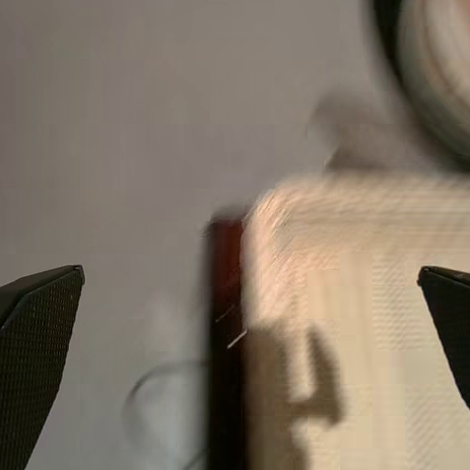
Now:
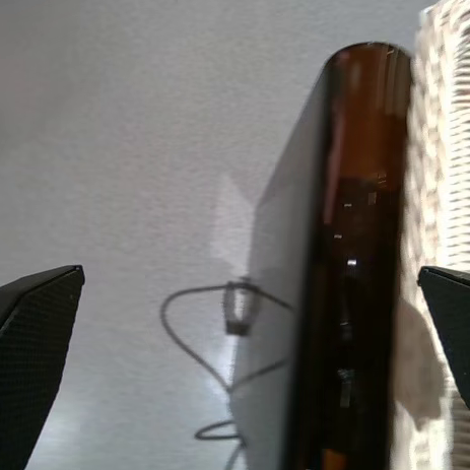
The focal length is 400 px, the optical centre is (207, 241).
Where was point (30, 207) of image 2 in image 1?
out of view
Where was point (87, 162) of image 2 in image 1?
hidden
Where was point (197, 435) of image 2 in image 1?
out of view
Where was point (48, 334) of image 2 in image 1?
on the gripper
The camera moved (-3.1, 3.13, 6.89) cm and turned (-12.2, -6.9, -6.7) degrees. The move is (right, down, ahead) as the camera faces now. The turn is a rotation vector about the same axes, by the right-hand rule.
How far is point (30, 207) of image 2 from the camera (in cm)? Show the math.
Match in image 1: out of view, so can't triangulate
Depth ≈ 65.6 cm
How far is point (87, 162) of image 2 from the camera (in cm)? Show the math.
Match in image 1: hidden, so can't triangulate
Depth ≈ 65.6 cm
